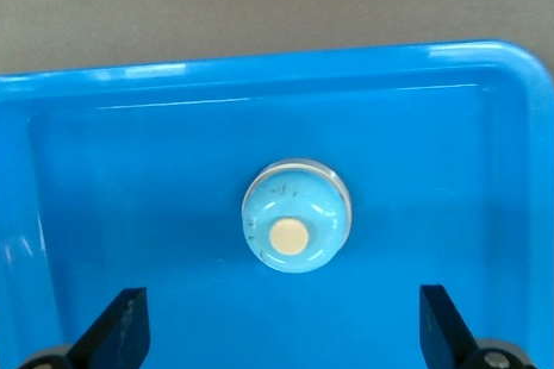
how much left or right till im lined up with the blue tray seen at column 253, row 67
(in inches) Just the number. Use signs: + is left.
0.8
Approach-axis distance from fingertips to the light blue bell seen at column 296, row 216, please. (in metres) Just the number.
0.077
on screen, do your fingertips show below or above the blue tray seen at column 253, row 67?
below
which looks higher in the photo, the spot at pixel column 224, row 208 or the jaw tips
the spot at pixel column 224, row 208
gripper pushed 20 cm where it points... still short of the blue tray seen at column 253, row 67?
no
